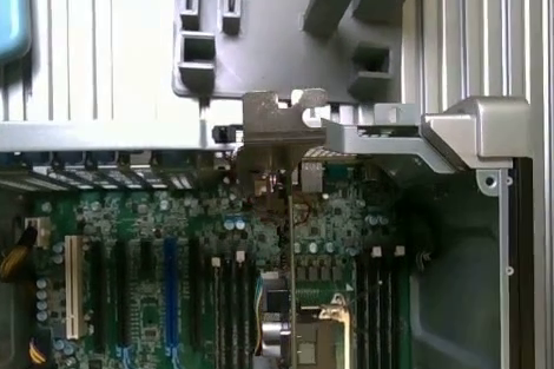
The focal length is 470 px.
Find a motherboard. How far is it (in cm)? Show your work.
Pixel: (150, 285)
Edge pixels: (39, 329), (407, 312)
Size in pixels = sqrt((407 - 39)^2 + (329 - 312)^2) = 368 px
True size: about 31.7 cm
Distance from the camera = focal length * true size / size in pixels = 470 * 31.7 / 368 = 40.5 cm
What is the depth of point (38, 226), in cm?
37.2
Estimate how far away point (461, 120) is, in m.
0.258
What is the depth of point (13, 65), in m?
0.411
